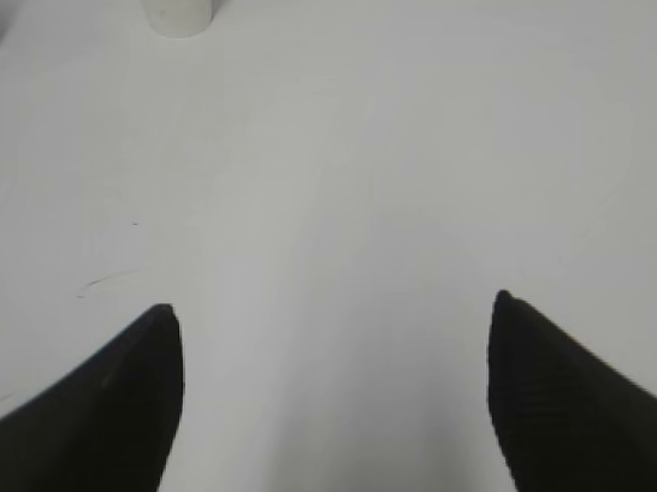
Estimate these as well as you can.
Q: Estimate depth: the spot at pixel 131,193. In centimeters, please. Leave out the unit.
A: 41.3
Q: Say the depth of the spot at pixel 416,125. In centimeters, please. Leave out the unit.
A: 45.2
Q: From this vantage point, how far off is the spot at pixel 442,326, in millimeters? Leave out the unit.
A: 359
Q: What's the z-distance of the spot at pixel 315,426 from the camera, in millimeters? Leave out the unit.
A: 326
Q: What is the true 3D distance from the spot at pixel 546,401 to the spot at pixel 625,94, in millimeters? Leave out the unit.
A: 456
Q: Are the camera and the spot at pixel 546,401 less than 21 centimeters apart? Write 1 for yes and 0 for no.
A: 1
